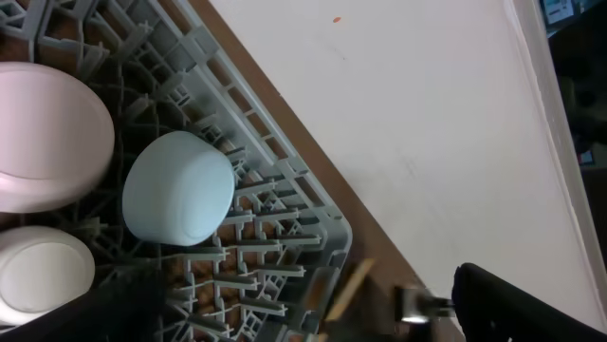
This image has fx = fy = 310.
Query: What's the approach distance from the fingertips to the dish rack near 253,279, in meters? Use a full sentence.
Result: The gripper's remaining advance to be level with the dish rack near 253,279 is 0.188 meters.
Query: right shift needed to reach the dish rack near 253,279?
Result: no
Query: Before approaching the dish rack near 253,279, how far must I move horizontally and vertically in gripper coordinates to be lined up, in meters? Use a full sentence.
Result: Aligning the claw with the dish rack near 253,279 in the gripper frame takes 0.059 meters left and 0.191 meters down.
